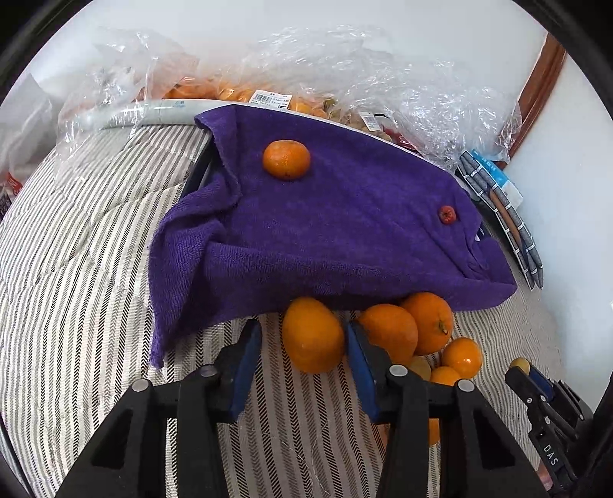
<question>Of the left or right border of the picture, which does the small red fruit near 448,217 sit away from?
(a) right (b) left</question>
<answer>(b)</answer>
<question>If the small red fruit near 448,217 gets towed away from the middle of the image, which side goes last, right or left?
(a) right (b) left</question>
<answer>(b)</answer>
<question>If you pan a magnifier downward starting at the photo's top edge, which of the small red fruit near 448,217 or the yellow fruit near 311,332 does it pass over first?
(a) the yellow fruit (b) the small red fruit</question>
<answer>(b)</answer>
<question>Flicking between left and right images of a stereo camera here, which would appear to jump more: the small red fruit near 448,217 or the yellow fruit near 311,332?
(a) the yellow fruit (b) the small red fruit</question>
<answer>(a)</answer>
